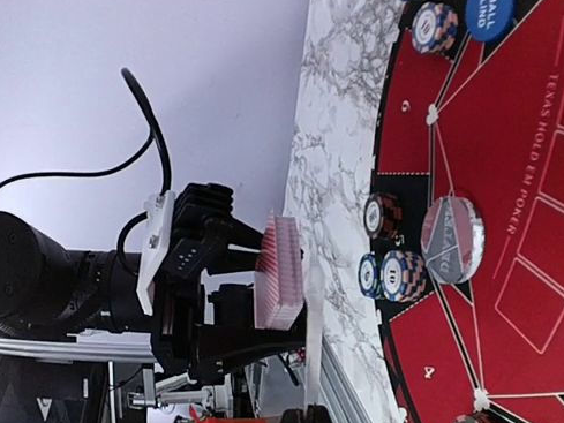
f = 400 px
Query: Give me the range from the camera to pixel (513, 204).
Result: 202 mm
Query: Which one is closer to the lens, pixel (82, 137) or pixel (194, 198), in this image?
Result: Pixel (194, 198)
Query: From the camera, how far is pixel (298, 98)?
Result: 688 mm
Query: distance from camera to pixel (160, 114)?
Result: 697 mm
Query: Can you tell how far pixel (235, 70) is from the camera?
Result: 693 mm
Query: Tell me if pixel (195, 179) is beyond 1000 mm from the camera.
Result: No
